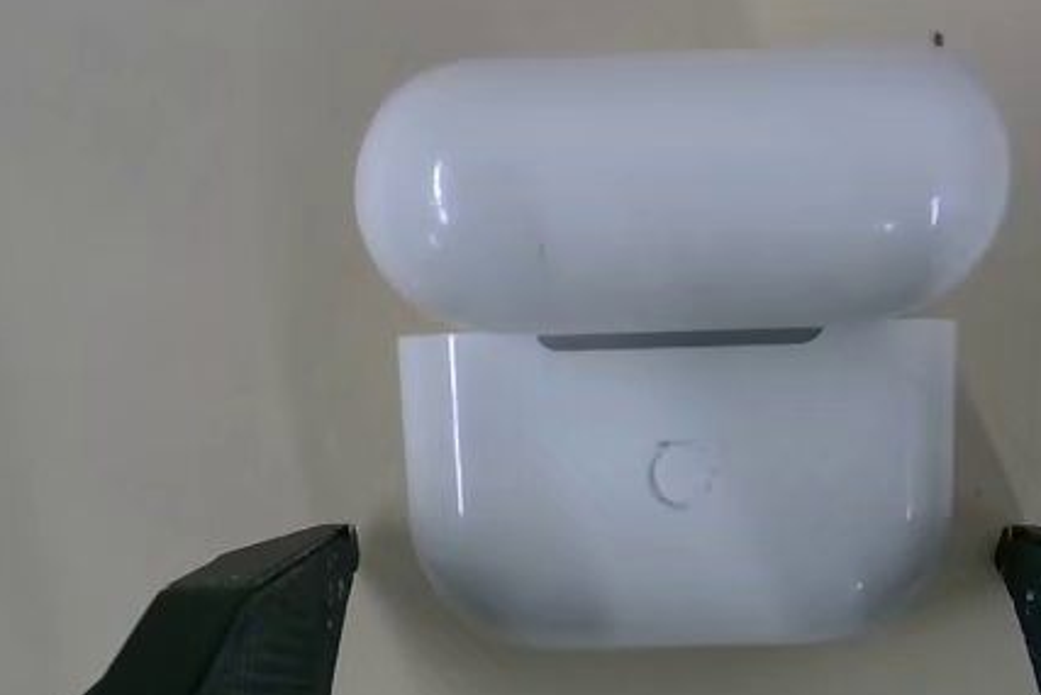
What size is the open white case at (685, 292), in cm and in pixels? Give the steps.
Real size ≈ 5.3 cm
Endpoints: (679, 55), (695, 643)
Size in the image = √((695 − 679)² + (643 − 55)²) = 588 px
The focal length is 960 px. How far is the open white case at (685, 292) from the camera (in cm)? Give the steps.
Distance from the camera = focal length × real size / size in the image = 960 × 5.3 / 588 = 8.7 cm
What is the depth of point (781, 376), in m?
0.09
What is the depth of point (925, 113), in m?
0.07
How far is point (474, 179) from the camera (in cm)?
7.1
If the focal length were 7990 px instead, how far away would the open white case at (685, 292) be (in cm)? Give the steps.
Distance from the camera = focal length × real size / size in the image = 7990 × 5.3 / 588 = 72.0 cm
